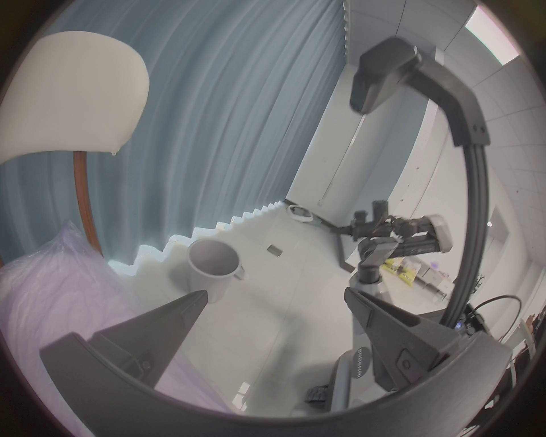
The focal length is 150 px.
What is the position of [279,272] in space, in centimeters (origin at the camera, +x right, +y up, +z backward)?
(4.6, -35.9, -95.6)

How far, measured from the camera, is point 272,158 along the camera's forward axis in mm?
1262

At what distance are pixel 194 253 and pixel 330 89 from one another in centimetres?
225.7

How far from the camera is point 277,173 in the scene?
150.8cm

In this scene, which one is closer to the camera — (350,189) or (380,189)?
(380,189)

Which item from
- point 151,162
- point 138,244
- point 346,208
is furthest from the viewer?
point 346,208

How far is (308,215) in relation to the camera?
82.26 inches

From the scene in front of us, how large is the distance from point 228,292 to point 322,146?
80.70 inches

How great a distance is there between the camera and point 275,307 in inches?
27.17

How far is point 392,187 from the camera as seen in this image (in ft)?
3.117

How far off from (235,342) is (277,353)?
6.89 inches

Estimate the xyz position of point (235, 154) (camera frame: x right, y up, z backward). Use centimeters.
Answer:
(-22.2, 38.7, -82.8)

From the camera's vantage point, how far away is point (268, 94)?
2.463ft

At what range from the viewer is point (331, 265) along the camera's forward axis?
1282 mm

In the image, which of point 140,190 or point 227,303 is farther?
point 227,303

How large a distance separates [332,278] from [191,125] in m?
1.359

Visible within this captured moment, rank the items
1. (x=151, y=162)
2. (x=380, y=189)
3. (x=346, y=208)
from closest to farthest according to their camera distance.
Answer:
1. (x=151, y=162)
2. (x=380, y=189)
3. (x=346, y=208)

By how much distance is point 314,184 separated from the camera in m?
2.097

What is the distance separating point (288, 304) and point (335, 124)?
214.7 cm

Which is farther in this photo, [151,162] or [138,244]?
[138,244]

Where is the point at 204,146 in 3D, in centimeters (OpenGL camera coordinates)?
(-32.2, 34.1, -61.5)

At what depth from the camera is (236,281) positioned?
74.7cm

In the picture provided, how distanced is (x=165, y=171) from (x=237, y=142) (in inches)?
17.94
